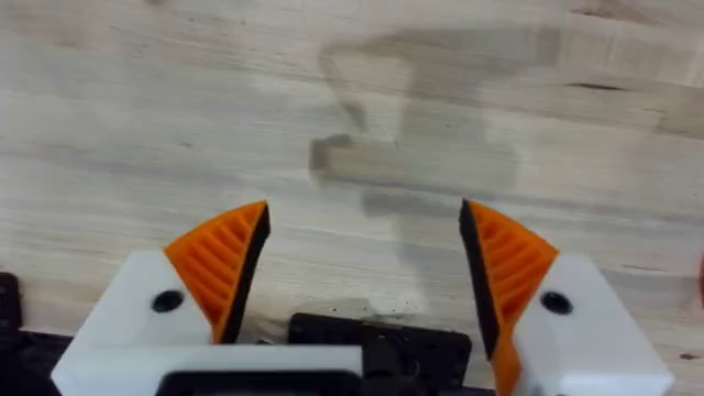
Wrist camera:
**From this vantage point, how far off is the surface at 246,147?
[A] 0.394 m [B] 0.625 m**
A

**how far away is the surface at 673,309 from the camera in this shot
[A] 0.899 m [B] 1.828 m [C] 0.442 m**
C

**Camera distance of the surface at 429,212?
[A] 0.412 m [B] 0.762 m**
A

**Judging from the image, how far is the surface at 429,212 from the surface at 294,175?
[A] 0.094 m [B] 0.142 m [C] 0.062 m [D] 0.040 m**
B

